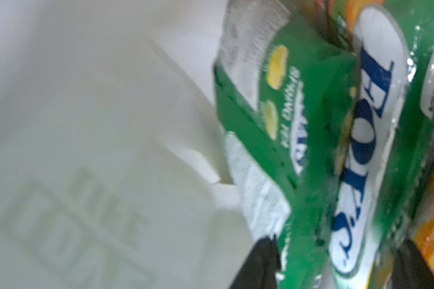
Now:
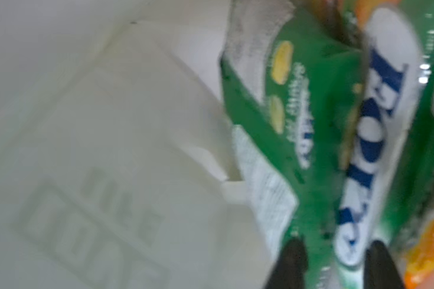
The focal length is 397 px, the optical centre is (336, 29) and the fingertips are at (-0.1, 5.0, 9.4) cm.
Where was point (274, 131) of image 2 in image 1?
[268, 137]
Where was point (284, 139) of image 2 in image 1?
[279, 145]
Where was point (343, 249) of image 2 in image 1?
[338, 255]
